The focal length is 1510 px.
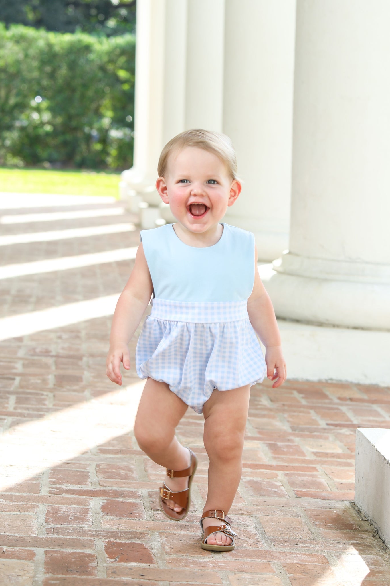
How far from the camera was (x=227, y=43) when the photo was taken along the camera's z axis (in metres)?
12.3

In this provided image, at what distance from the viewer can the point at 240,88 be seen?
1236cm

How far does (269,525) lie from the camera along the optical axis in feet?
17.9

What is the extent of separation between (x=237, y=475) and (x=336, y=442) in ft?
7.42

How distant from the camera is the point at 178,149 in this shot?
4.95 m

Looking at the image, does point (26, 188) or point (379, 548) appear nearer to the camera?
point (379, 548)

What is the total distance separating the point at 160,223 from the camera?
19.5m

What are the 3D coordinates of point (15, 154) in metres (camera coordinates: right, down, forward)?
(-5.89, -4.52, 49.36)

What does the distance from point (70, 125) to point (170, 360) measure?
45304 mm

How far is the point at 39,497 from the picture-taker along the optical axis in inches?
223

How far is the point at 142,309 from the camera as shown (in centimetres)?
517

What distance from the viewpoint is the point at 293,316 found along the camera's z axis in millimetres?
9481

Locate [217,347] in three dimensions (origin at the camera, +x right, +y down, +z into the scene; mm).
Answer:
(73, 181, 4979)

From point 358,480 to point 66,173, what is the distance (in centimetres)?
4054

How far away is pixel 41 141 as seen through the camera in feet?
163

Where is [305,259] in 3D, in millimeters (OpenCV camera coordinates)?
(694, -207, 9460)

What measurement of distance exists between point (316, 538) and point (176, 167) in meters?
1.41

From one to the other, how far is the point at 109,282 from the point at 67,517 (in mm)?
10035

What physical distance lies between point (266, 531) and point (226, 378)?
708 mm

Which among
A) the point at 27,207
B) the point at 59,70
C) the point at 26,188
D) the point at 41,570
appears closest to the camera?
the point at 41,570

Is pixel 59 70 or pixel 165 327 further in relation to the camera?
pixel 59 70

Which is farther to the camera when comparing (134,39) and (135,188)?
(134,39)

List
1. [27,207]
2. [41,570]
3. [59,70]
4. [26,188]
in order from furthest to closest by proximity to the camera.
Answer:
1. [59,70]
2. [26,188]
3. [27,207]
4. [41,570]
